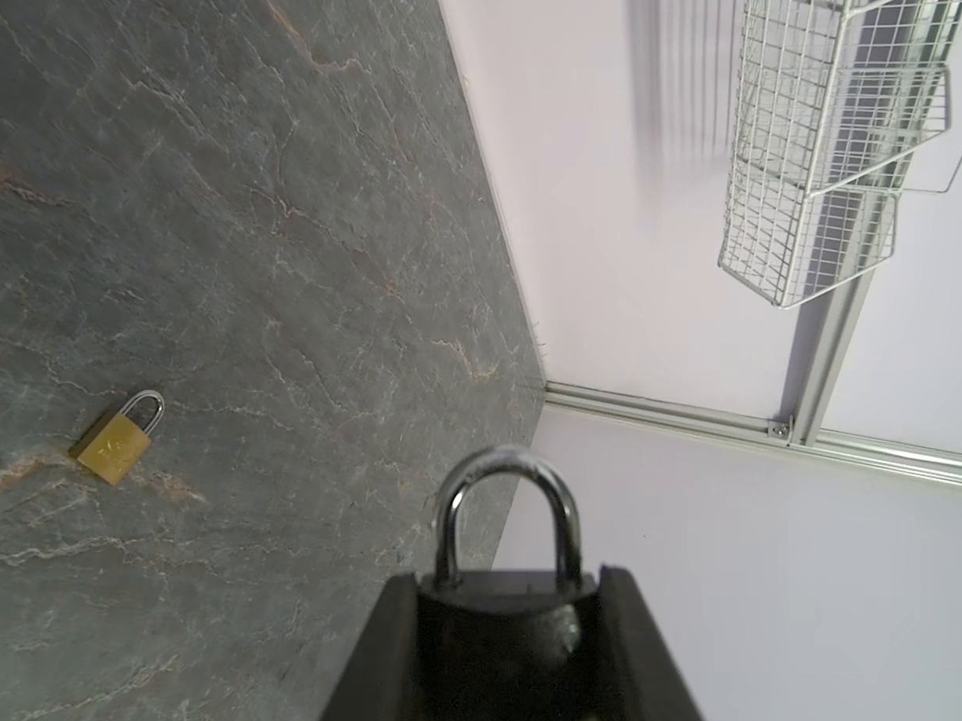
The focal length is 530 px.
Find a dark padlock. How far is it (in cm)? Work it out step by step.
Position in the image: (506, 625)
Edges: (418, 613), (597, 613)
Size in the image = 597 - 418 = 179 px
Actual size ~ 2.9 cm
Depth = focal length * actual size / size in the image = 530 * 2.9 / 179 = 8.6 cm
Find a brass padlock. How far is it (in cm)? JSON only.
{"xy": [113, 442], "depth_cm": 24.7}
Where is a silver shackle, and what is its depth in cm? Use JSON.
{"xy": [511, 462], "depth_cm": 9.7}
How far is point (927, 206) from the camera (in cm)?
47.5
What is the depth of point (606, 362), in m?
0.85
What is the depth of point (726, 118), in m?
0.51
